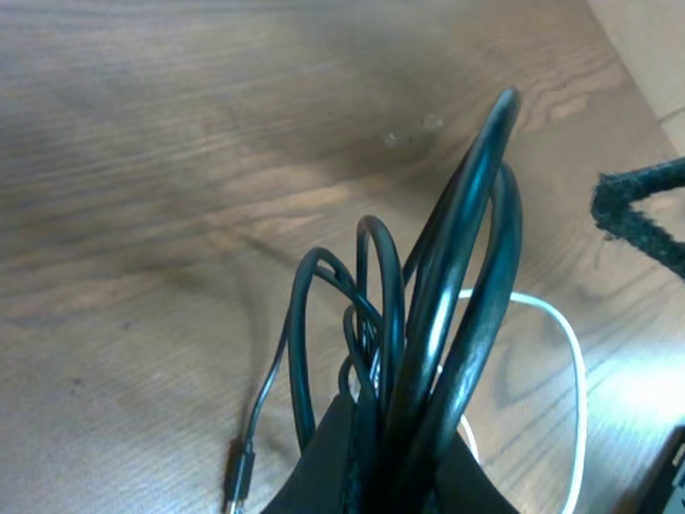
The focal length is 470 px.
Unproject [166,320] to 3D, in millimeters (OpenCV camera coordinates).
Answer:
(-110, 40, 304)

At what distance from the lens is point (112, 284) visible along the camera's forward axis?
298mm

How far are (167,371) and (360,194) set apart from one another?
204 millimetres

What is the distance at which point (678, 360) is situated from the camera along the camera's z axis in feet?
1.736

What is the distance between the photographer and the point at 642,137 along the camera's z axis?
2.192 ft

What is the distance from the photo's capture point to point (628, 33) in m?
0.699

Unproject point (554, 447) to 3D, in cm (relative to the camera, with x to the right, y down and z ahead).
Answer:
(19.4, 17.4, 40.5)

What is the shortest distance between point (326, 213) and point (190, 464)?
201 mm

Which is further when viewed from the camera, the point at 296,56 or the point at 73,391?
the point at 296,56

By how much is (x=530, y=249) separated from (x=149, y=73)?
383 mm

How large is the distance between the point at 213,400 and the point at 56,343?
3.68 inches

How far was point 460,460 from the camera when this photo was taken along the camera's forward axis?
0.218 feet

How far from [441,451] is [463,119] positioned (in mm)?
476

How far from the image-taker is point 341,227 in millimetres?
383

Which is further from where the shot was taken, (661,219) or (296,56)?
(661,219)

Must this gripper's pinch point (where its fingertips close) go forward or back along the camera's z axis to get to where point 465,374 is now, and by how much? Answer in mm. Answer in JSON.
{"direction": "back", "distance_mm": 23}

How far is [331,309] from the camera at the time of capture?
356mm

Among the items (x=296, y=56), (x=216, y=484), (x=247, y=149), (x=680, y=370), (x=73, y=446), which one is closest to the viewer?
(x=73, y=446)

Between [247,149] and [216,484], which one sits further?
[247,149]

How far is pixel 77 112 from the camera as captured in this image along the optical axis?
323 millimetres

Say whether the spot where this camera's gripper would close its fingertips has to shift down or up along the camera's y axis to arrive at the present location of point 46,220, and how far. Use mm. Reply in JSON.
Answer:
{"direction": "up", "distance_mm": 56}

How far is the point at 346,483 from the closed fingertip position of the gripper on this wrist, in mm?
29

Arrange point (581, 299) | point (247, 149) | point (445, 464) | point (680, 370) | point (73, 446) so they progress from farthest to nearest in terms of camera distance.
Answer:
point (680, 370)
point (581, 299)
point (247, 149)
point (73, 446)
point (445, 464)

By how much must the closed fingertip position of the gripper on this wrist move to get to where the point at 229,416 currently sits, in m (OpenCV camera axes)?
(-0.080, 0.067, 0.207)

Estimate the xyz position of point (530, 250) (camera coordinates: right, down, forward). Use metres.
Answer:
(0.199, -0.007, 0.475)

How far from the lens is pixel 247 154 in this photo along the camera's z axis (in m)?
0.367

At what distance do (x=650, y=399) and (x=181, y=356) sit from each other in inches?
19.20
